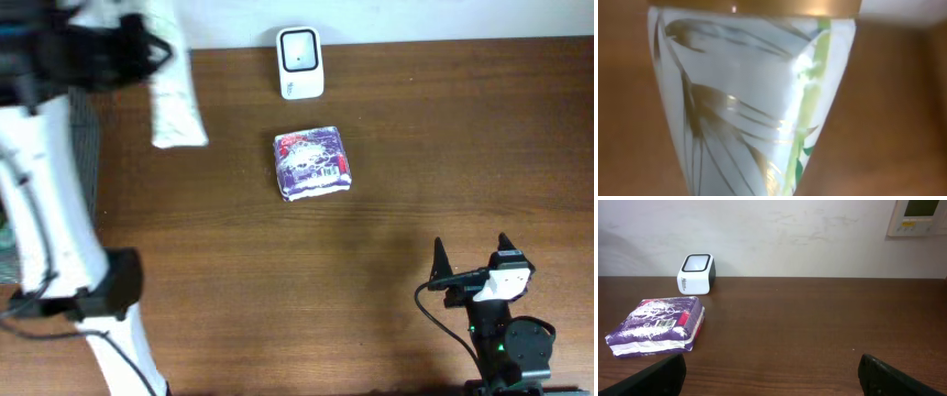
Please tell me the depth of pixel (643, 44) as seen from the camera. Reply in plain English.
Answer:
The distance between the lens and pixel (643, 44) is 45.8 centimeters.
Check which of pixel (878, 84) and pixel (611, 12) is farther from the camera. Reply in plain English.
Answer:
Between pixel (878, 84) and pixel (611, 12), the more distant from the lens is pixel (878, 84).
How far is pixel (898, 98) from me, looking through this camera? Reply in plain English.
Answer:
The camera depth at pixel (898, 98) is 85.2 centimeters.
